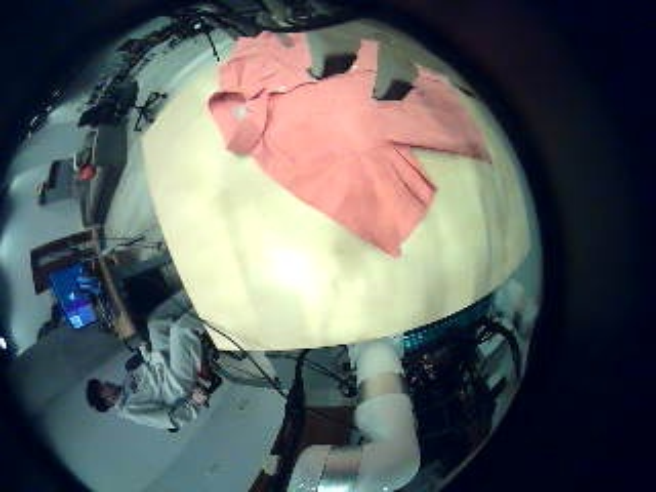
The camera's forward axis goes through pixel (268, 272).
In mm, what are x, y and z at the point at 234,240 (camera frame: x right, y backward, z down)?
(-66, -296, -63)

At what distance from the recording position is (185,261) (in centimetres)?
37.3

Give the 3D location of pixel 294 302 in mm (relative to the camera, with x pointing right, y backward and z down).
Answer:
(50, -291, 57)

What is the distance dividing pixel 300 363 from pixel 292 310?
0.134 metres

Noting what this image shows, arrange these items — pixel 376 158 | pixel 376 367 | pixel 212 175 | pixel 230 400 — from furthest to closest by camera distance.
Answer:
pixel 230 400, pixel 212 175, pixel 376 367, pixel 376 158

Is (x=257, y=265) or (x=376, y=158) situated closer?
(x=376, y=158)

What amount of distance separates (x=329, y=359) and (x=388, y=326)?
0.347 m

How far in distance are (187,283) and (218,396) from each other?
1990mm

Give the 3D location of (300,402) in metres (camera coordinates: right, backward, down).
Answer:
(0.058, -0.222, 0.237)

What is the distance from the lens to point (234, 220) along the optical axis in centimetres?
28.2

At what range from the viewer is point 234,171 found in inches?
9.83

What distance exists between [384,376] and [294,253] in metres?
0.262

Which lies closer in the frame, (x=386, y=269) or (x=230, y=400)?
(x=386, y=269)

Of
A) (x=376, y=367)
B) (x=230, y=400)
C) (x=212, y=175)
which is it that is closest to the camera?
(x=376, y=367)

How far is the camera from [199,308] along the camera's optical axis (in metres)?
0.408

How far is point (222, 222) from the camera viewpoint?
29.4cm

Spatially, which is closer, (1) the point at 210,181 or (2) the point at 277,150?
(2) the point at 277,150

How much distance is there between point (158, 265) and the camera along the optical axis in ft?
3.310

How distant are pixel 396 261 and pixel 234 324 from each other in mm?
371

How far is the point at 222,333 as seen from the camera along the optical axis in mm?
383

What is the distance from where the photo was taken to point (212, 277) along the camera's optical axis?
1.153 ft

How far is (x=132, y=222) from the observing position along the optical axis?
5.581ft

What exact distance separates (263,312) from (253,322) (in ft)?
0.147
